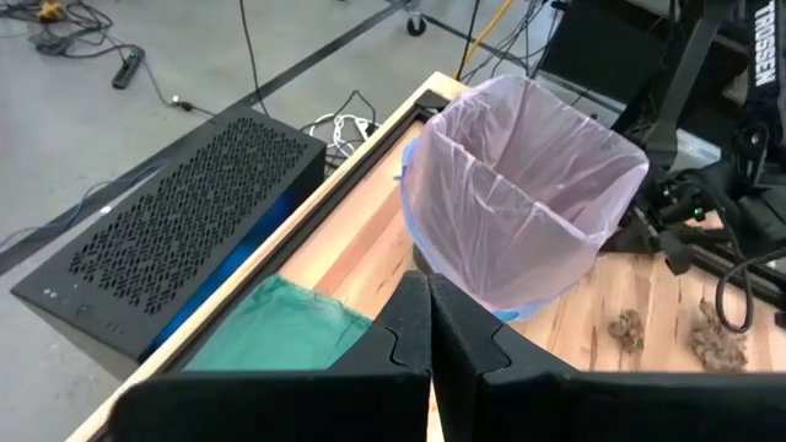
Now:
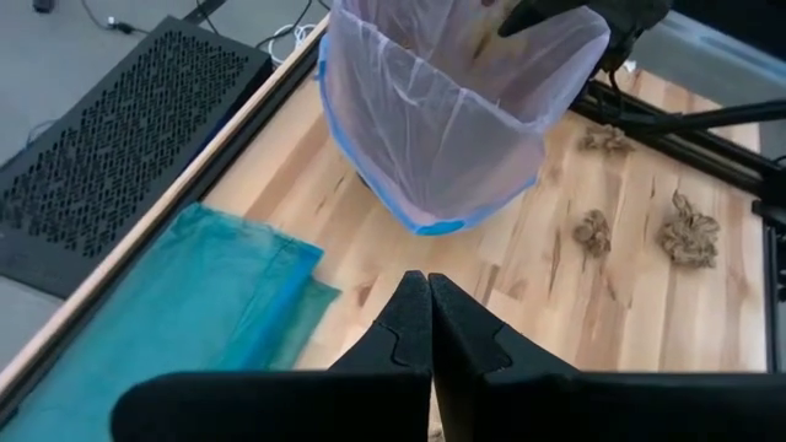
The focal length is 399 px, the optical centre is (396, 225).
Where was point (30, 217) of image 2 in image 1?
[101, 272]
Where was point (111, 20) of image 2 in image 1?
[175, 98]
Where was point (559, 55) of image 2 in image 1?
[603, 177]
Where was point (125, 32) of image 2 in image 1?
[186, 110]
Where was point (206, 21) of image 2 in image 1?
[259, 104]
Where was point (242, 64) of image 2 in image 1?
[302, 150]
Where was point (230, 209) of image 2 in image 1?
[301, 282]
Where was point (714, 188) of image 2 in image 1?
[736, 297]
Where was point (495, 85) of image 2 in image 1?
[544, 195]
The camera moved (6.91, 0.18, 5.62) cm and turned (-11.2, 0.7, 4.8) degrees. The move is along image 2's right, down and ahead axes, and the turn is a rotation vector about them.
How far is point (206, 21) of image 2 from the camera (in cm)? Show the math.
Match in image 1: (259, 104)
Lens distortion: small
Corrected for the turn = (259, 104) rotated by (11.2, -0.7, -4.8) degrees = (228, 25)
Shift in x = 228 - 206 = 22 px
Pixels from centre = 228 - 396 = -168 px
Depth = (focal length * move right - pixels from centre * move ahead) / shift = (399 * 6.91 - (-168) * 5.62) / 22 = (2757.09 - (-944.16)) / 22 = 3701.25 / 22 = 168.2 cm
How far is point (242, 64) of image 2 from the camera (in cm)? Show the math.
Match in image 1: (302, 150)
Lens distortion: small
Corrected for the turn = (302, 150) rotated by (11.2, -0.7, -4.8) degrees = (282, 74)
Shift in x = 282 - 242 = 40 px
Pixels from centre = 282 - 396 = -114 px
Depth = (focal length * move right - pixels from centre * move ahead) / shift = (399 * 6.91 - (-114) * 5.62) / 40 = (2757.09 - (-640.68)) / 40 = 3397.77 / 40 = 84.9 cm
